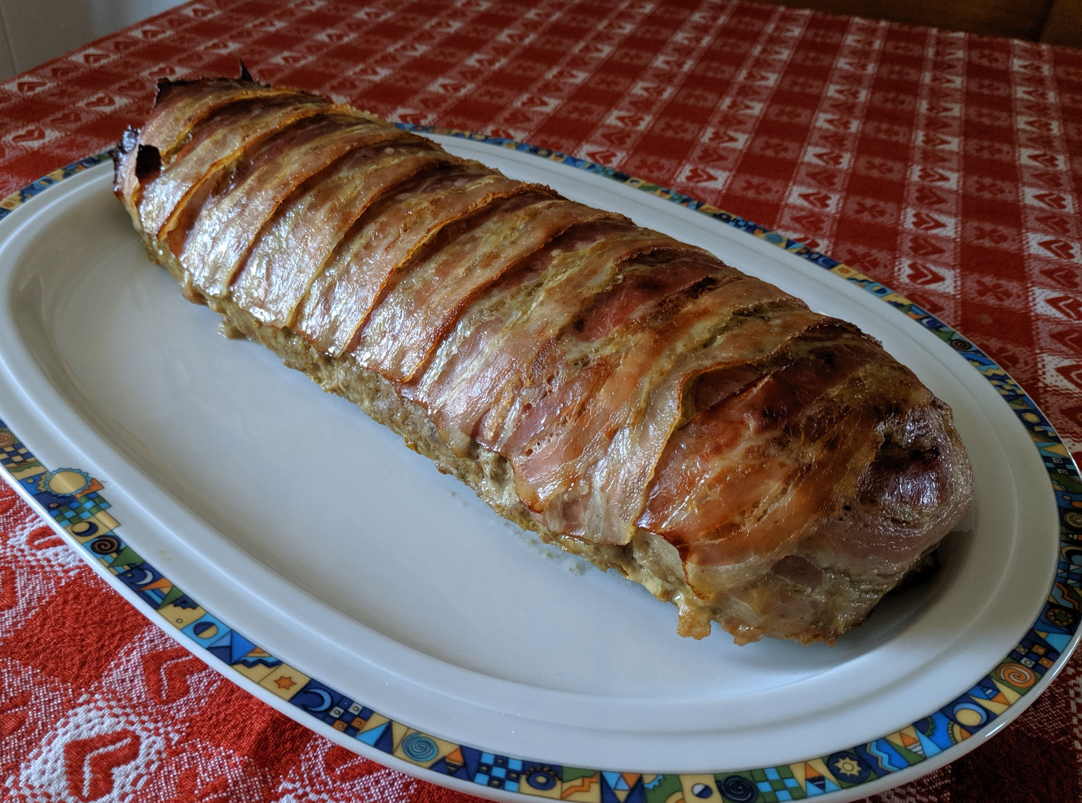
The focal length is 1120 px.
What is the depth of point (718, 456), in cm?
29.8
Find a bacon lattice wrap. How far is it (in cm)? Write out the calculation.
Pixel: (556, 360)
Edge pixels: (128, 133), (933, 549)
Size in the image = √((933 - 128)² + (549 - 133)²) = 906 px
True size ≈ 27.0 cm
Distance from the camera = focal length × true size / size in the image = 1120 × 27.0 / 906 = 33.4 cm
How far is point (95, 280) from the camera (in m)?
0.452
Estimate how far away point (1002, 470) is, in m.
0.353
